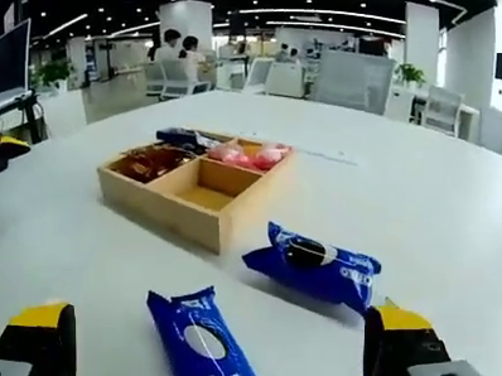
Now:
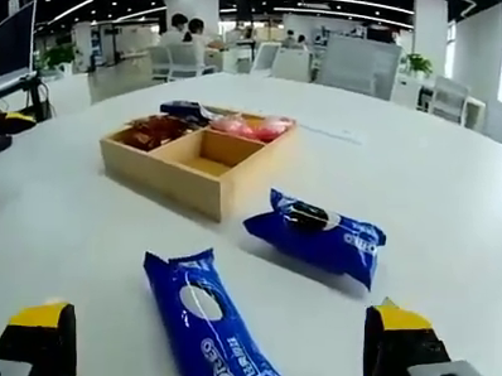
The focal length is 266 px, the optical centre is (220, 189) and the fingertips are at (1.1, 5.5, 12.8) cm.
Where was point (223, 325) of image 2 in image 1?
[227, 362]
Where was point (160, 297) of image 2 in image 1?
[165, 335]
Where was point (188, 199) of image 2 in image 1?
[187, 233]
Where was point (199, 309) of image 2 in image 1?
[205, 349]
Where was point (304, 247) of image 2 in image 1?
[302, 280]
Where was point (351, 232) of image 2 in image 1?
[347, 265]
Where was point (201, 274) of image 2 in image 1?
[204, 314]
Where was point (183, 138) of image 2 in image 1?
[180, 168]
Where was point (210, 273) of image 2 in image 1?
[212, 311]
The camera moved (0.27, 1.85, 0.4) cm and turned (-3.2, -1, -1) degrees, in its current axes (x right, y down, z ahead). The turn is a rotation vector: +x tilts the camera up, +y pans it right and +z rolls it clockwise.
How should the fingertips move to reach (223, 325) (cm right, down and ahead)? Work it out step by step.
Same point in image 1: (227, 362)
Lens distortion: too large to triangulate
Estimated depth ≈ 12.6 cm
Right of the camera ≈ 0.2 cm
Down from the camera ≈ 7.1 cm
From the fingertips = (right, down, depth) - fingertips = (0.2, 7.1, 12.6) - (1.1, 5.5, 12.8) = (-0.9, 1.6, -0.2) cm
Would the fingertips close on that exact spot? maybe
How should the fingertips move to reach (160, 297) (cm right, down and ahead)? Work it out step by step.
Same point in image 1: (165, 335)
Lens distortion: too large to triangulate
Estimated depth ≈ 14.8 cm
Right of the camera ≈ -3.6 cm
Down from the camera ≈ 6.5 cm
From the fingertips = (right, down, depth) - fingertips = (-3.6, 6.5, 14.8) - (1.1, 5.5, 12.8) = (-4.7, 1.0, 2.0) cm
Would the fingertips close on that exact spot? no
